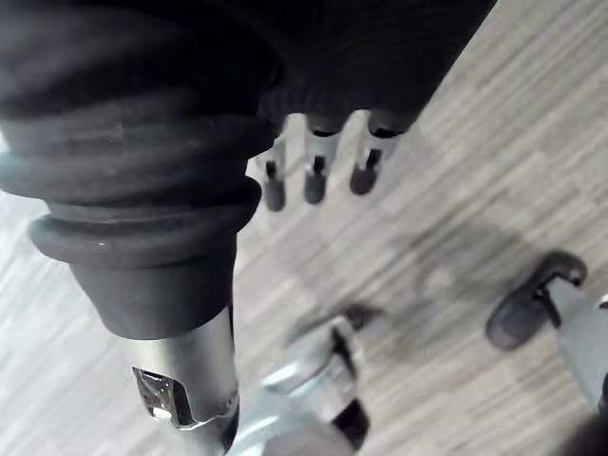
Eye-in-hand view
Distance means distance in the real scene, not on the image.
line length the point at (60, 161) to the point at (25, 319) - 105.8 centimeters
point-to-point distance the point at (79, 319)–the point at (163, 374) - 84.6 centimeters
the point at (60, 161)/the point at (79, 319) farther from lens - the point at (79, 319)
depth excess of the point at (313, 244) over the point at (132, 105) - 50.5 centimeters
depth of the point at (25, 319) - 78.2 centimeters
larger camera distance the point at (414, 436) or the point at (163, 374) - the point at (414, 436)
spatial distance the point at (313, 244) to the point at (132, 105) - 50.9 centimeters
